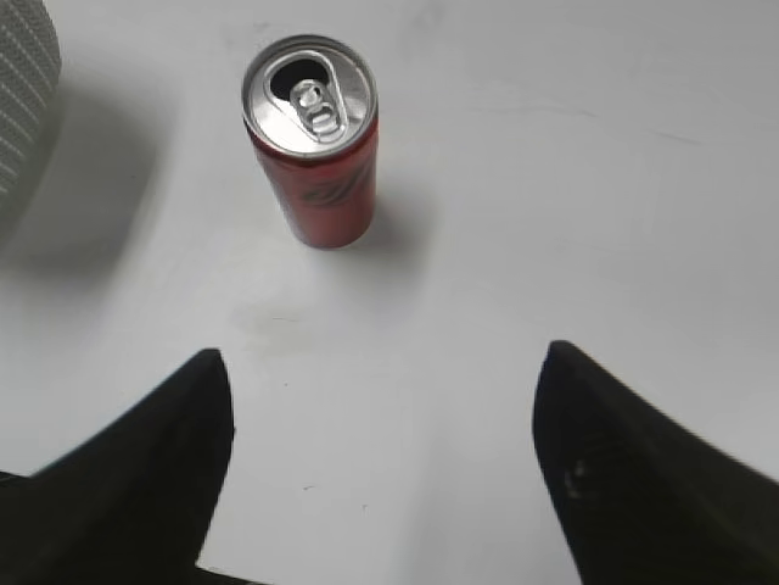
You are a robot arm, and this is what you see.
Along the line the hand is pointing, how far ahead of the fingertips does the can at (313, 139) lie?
14 cm
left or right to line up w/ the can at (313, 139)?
left
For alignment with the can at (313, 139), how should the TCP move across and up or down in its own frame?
left by 3 cm and up by 2 cm
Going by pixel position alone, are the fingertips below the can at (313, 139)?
yes
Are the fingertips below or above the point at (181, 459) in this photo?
above
